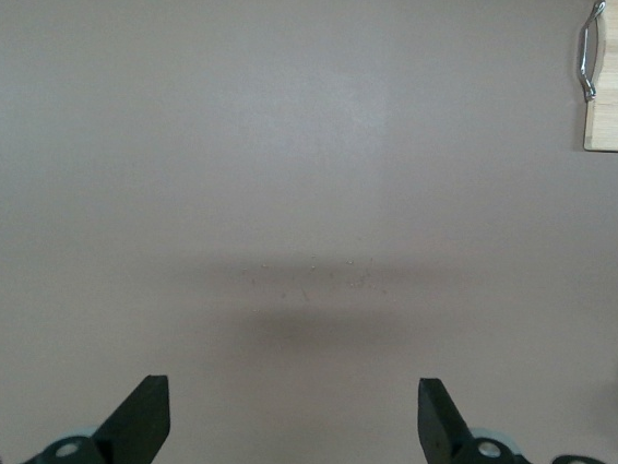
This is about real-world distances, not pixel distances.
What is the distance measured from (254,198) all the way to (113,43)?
0.257 m

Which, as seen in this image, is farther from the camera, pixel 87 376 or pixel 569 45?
pixel 87 376

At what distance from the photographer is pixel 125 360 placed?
1.894ft

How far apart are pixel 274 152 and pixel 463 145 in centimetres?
23.6

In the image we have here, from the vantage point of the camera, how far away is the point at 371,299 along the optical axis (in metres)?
0.552

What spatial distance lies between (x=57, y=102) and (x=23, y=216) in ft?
0.508

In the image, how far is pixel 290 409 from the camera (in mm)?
578

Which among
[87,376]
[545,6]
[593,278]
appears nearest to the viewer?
[545,6]

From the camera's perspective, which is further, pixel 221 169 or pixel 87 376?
pixel 87 376

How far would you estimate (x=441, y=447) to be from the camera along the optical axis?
120mm

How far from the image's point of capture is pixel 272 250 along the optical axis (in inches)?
21.61

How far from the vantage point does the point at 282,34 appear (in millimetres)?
512

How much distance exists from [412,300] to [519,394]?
0.651 ft

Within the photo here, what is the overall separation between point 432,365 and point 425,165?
265mm

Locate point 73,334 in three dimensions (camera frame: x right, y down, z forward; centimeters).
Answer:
(-31.6, 13.8, 57.5)

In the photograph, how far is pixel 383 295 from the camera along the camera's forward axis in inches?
21.70

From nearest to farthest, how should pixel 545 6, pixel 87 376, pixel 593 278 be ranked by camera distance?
pixel 545 6 < pixel 593 278 < pixel 87 376

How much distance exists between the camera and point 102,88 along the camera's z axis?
52.9cm

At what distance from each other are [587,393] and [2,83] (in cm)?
86.0

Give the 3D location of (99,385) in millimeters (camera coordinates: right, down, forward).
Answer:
(-285, 210, 584)

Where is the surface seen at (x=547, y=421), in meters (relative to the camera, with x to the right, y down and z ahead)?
(0.326, 0.259, 0.565)

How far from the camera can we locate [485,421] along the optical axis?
569 mm
